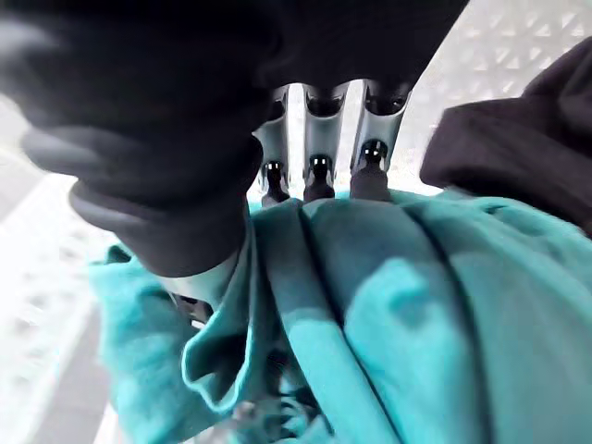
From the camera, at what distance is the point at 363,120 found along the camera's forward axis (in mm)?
115

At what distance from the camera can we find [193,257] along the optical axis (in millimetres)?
64

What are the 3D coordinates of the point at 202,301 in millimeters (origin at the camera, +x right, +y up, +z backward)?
(-23, -18, -74)

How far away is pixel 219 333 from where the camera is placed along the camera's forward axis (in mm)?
72

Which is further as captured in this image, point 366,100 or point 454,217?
point 366,100

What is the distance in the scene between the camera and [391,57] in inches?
2.74

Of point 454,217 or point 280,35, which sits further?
point 454,217

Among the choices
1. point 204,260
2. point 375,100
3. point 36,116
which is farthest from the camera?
point 375,100

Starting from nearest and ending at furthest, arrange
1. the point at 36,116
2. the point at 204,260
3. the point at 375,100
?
the point at 36,116 → the point at 204,260 → the point at 375,100

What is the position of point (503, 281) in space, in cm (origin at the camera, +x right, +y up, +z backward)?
(5.0, -1.2, -6.6)

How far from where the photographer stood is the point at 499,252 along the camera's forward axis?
0.07 m

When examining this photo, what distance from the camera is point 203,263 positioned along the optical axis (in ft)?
0.22

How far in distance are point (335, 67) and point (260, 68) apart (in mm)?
24

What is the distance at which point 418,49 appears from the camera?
0.07m

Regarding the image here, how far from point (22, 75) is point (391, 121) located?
0.11 m

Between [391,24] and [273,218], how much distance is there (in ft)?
0.18

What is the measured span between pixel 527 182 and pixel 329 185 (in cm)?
7.1

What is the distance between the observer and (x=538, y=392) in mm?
55

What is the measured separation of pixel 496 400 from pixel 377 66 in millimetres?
80

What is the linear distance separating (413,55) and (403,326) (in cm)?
6.6

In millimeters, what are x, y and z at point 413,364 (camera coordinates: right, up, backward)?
(27, -29, -61)

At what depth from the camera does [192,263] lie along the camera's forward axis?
6.5 centimetres

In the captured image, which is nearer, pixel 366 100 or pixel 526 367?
pixel 526 367
